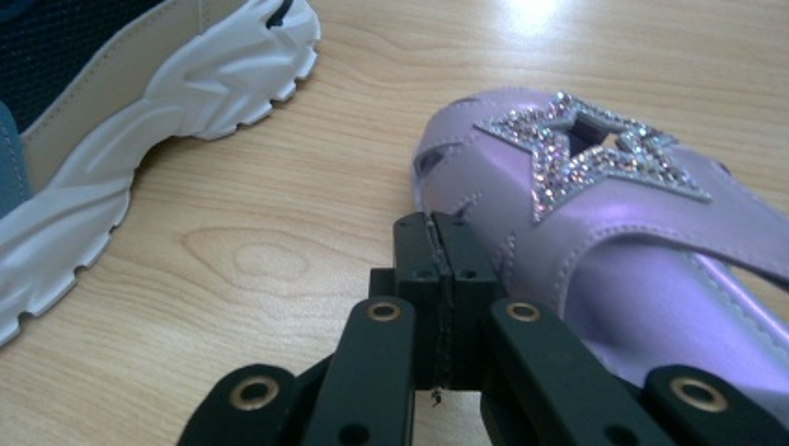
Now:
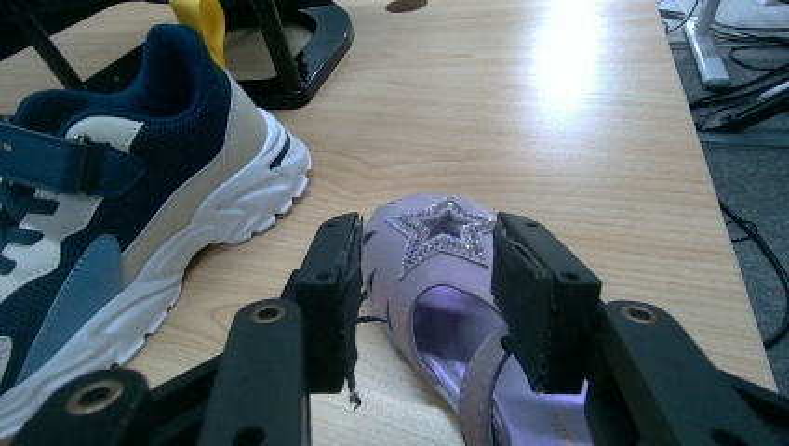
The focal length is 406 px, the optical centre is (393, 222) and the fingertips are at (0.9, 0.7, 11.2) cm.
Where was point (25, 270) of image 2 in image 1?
out of view
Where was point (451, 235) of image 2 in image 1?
[612, 149]
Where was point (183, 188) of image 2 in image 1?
[128, 33]
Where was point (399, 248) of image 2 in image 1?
[517, 170]
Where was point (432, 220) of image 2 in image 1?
[562, 126]
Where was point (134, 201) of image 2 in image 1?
[36, 42]
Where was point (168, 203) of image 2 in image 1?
[102, 56]
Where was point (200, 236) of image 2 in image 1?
[158, 122]
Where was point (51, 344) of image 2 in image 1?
out of view
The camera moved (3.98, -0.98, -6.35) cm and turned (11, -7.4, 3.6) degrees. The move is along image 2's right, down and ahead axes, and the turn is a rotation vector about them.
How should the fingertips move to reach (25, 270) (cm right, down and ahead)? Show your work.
Match in image 1: out of view, so can't triangulate
Depth ≈ 16.1 cm
Right of the camera ≈ -14.8 cm
Down from the camera ≈ 1.9 cm
Offset = (right, down, depth) − fingertips = (-14.8, 1.9, 16.1) − (0.9, 0.7, 11.2) = (-15.7, 1.2, 4.9) cm
Between the fingers? no
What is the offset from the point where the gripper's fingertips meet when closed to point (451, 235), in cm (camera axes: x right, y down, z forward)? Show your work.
Match in image 1: (612, 149)
Lens distortion: small
Without the rotation = (612, 149) rotated by (-11, 7.4, -3.6) degrees = (677, 209)
Shift in x = 677 − 451 = 226 px
Pixels from centre = 677 − 393 = 284 px
Depth = (focal length × move right − pixels from centre × move ahead) ÷ shift = (406 × 3.98 − 284 × (-6.35)) ÷ 226 = (1615.88 − (-1803.4)) ÷ 226 = 3419.28 ÷ 226 = 15.1 cm
Right of the camera = (x − centre x) × depth ÷ focal length = (451 − 393) × 15.1 ÷ 406 = 2.2 cm
Down from the camera = (y − centre y) × depth ÷ focal length = (235 − 222) × 15.1 ÷ 406 = 0.5 cm
Offset = (right, down, depth) − fingertips = (2.2, 0.5, 15.1) − (0.9, 0.7, 11.2) = (1.3, -0.2, 3.9) cm
Between the fingers? no
